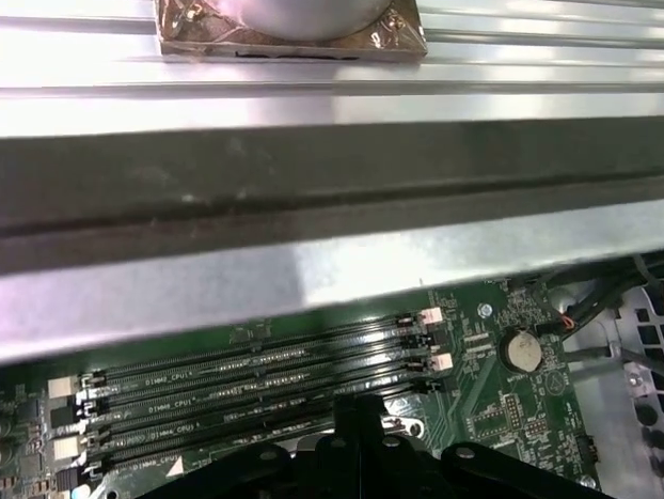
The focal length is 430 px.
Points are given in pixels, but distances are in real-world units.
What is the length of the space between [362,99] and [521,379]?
180 millimetres

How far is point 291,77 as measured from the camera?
0.807ft

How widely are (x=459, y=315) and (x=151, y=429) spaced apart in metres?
0.149

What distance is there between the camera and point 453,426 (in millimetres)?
200

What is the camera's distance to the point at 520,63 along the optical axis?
0.984 feet

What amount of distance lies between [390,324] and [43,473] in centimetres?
14.8

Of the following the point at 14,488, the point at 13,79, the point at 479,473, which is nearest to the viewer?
the point at 479,473

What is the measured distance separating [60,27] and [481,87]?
0.251 m

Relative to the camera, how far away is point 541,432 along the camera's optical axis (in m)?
0.213

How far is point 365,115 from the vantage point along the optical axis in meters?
0.254

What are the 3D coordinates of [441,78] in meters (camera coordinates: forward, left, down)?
(0.276, -0.071, -0.111)

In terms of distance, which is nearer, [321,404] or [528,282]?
[321,404]

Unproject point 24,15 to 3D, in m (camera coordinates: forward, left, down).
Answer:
(0.212, 0.156, -0.118)

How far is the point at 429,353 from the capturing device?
19.2cm

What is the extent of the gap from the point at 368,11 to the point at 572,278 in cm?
20.0

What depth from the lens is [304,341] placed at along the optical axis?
188 mm

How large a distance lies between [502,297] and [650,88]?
248 millimetres

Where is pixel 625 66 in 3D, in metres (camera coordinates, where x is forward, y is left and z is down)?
(0.331, -0.230, -0.143)

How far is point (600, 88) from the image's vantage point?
0.317 metres

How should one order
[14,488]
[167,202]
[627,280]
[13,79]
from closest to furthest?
[167,202] < [14,488] < [13,79] < [627,280]

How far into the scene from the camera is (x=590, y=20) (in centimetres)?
33.2

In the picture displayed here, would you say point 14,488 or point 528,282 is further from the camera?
point 528,282

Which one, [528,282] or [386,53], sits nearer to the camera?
[528,282]
